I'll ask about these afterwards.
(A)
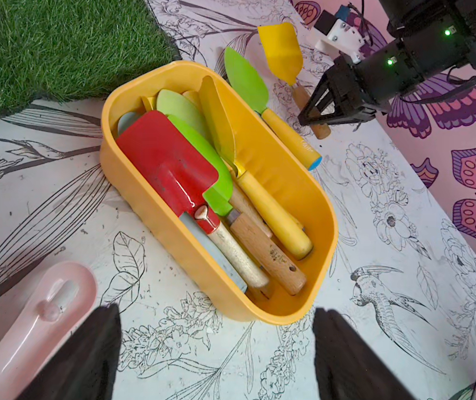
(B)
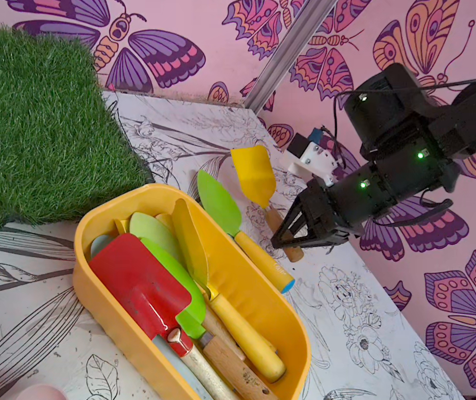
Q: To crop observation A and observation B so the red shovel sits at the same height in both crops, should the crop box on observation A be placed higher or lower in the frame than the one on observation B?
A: Higher.
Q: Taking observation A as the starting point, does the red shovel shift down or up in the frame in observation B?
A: Down.
